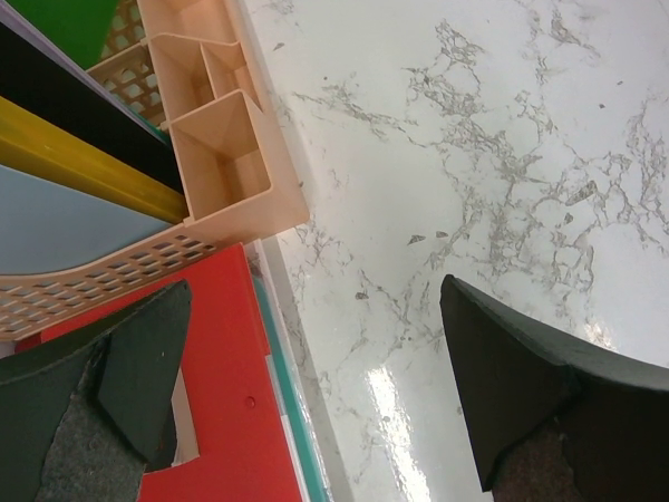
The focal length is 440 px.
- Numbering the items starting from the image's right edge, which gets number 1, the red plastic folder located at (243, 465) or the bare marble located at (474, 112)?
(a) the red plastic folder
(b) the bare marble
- b
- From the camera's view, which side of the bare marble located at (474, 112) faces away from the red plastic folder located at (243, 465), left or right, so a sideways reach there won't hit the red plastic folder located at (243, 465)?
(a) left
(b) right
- b
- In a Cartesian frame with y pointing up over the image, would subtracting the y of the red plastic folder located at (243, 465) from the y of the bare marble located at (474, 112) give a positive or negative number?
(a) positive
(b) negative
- a
